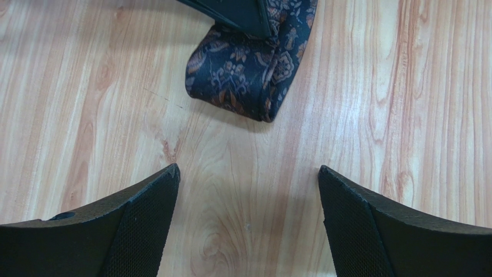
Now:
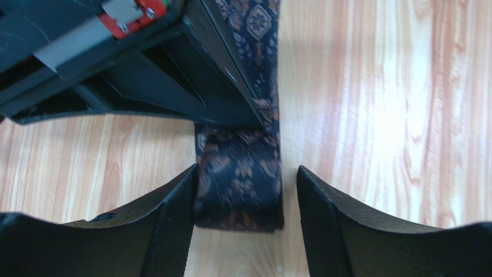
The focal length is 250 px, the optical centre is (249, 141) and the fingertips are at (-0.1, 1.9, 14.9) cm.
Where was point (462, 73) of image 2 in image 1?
[424, 42]
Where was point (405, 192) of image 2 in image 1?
[368, 152]
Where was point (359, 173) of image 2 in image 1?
[326, 133]
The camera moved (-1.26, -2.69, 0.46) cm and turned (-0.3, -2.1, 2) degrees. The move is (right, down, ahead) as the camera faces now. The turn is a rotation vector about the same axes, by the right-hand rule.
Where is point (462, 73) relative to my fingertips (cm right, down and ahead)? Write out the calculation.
In image 1: (424, 42)
Lens distortion: small
Without the rotation = (424, 42) rotated by (0.3, 2.1, -2) degrees = (435, 31)
Shift in y = 31 - 73 = -42 px
Pixels from centre = 31 - 141 = -110 px
Depth = (focal length * move down - pixels from centre * move ahead) / shift = (250 * (-2.69) - (-110) * 0.46) / (-42) = (-672.5 - (-50.6)) / (-42) = -621.9 / (-42) = 14.8 cm
Right of the camera: about 12.8 cm
Down from the camera: about -4.1 cm
From the fingertips = (right, down, depth) - fingertips = (12.8, -4.1, 14.8) - (-0.1, 1.9, 14.9) = (12.9, -6.0, -0.1) cm
Would closing now pinch that exact spot? no
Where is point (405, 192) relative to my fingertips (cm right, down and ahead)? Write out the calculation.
In image 1: (368, 152)
Lens distortion: small
Without the rotation = (368, 152) rotated by (0.3, 2.1, -2) degrees = (380, 146)
Shift in y = 146 - 192 = -46 px
Pixels from centre = 146 - 141 = 5 px
Depth = (focal length * move down - pixels from centre * move ahead) / shift = (250 * (-2.69) - 5 * 0.46) / (-46) = (-672.5 - 2.3) / (-46) = -674.8 / (-46) = 14.7 cm
Right of the camera: about 9.3 cm
Down from the camera: about 3.1 cm
From the fingertips = (right, down, depth) - fingertips = (9.3, 3.1, 14.7) - (-0.1, 1.9, 14.9) = (9.4, 1.2, -0.2) cm
Would closing now pinch that exact spot? no
